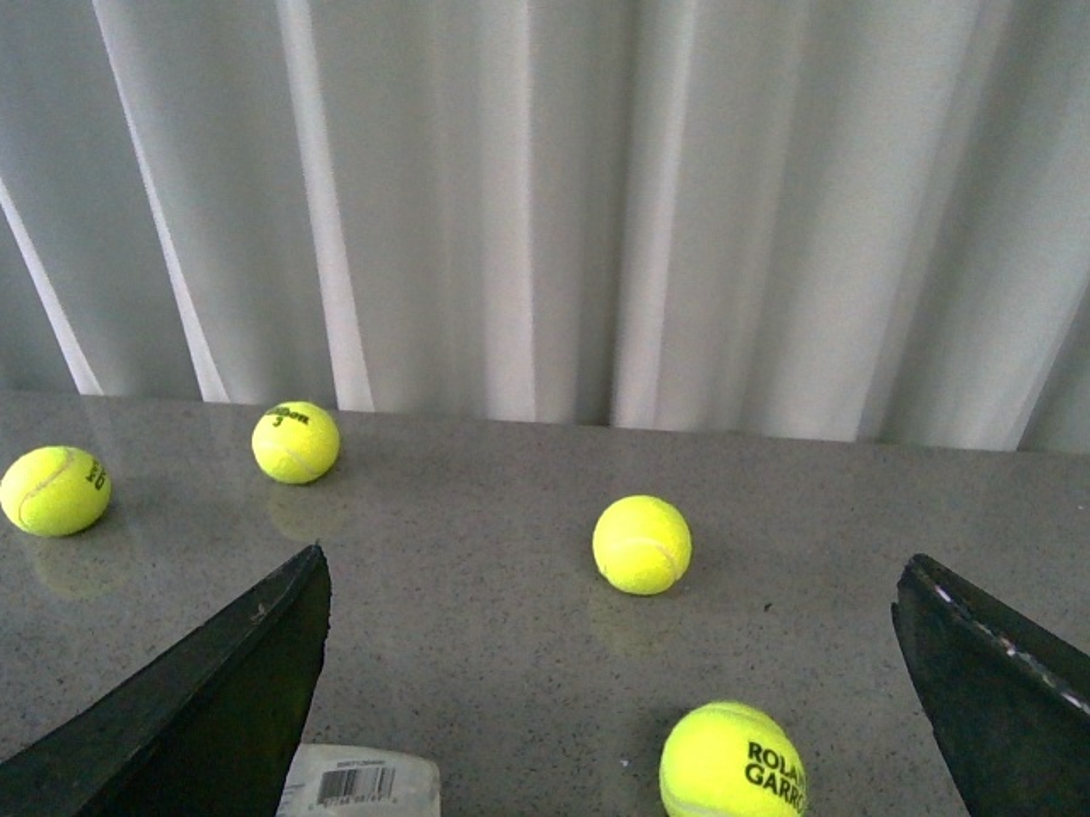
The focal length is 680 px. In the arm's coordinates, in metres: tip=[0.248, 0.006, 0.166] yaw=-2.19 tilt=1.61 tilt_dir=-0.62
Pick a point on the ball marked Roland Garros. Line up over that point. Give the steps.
Ball marked Roland Garros: at (733, 759)
Where the gripper would land: below the image
Gap right in the image ≈ 0.071 m
Gap up in the image ≈ 0.114 m
Image right, in the arm's axes = (cos(yaw), sin(yaw)) = (cos(-2.19), sin(-2.19)) = (-0.580, -0.814)
Image up, in the arm's axes = (-sin(yaw), cos(yaw)) = (0.814, -0.580)
Move = gap right · image right + gap up · image up = 0.071 · (-0.580, -0.814) + 0.114 · (0.814, -0.580) = (0.052, -0.124) m
Target = tip + move = (0.248, 0.006) + (0.052, -0.124) = (0.300, -0.118) m
Length of the move = √(0.052² + (-0.124)²) = 0.134 m
Lined up before the move (within 0.02 m)? 0.134 ≥ 0.02, so no
